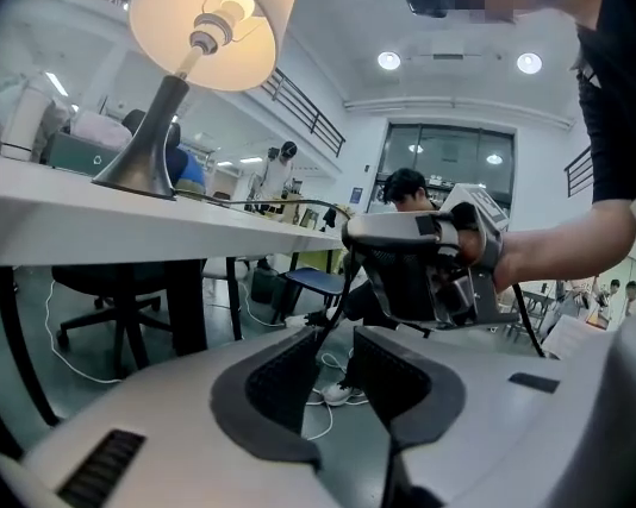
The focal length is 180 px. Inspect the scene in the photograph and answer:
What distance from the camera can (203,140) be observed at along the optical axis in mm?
2283

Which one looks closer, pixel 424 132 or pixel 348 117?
pixel 424 132

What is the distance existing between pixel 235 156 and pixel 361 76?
443.1 centimetres

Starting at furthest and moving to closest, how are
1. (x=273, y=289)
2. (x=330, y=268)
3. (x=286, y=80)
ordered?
(x=286, y=80) → (x=330, y=268) → (x=273, y=289)

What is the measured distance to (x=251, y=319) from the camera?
4.105 ft

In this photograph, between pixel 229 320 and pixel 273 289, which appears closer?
pixel 229 320

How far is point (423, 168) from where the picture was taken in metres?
3.80

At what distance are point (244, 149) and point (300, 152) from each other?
1888mm

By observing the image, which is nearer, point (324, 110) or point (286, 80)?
point (286, 80)

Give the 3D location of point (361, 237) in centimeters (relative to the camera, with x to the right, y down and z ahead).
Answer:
(3.3, -1.3, 13.5)

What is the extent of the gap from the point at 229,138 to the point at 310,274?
14.531 feet

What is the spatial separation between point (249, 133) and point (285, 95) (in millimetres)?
1118

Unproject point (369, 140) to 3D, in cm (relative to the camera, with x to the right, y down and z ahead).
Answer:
(139.9, -314.4, 430.2)

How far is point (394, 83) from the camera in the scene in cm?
332.4

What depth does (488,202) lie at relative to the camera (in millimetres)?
145

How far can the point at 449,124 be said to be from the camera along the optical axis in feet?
10.60

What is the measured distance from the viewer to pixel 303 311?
5.560 ft

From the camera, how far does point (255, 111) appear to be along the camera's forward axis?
8.247 feet

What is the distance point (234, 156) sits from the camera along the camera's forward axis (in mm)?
5044

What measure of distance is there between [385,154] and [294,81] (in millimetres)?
2965

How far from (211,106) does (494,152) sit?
618.1 cm

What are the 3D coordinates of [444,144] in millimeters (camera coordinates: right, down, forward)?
(3203, -2783, 3451)

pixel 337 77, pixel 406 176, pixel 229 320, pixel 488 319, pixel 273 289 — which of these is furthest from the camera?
pixel 337 77
